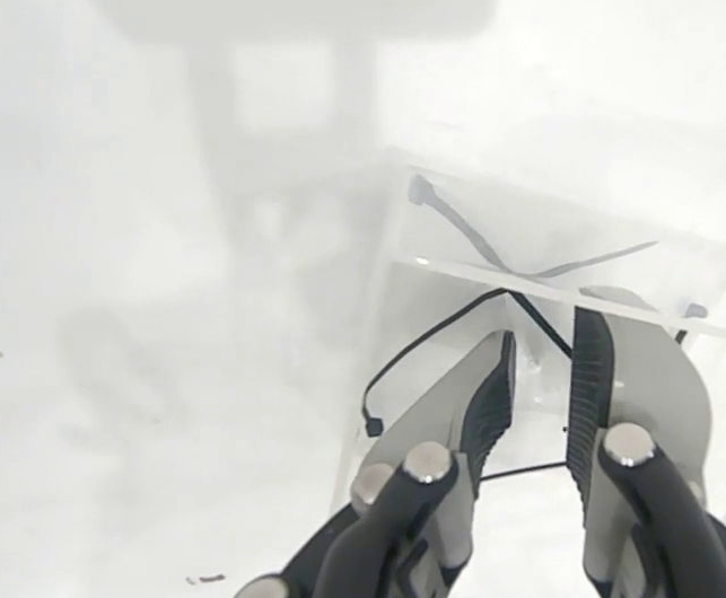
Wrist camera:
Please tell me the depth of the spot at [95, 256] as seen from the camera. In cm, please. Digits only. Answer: 13.6
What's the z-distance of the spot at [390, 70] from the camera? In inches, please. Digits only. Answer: 4.1
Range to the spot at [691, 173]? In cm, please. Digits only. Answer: 10.2
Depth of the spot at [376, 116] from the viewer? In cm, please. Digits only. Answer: 11.0
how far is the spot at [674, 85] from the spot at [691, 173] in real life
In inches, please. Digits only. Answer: 0.8
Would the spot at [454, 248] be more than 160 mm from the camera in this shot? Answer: no
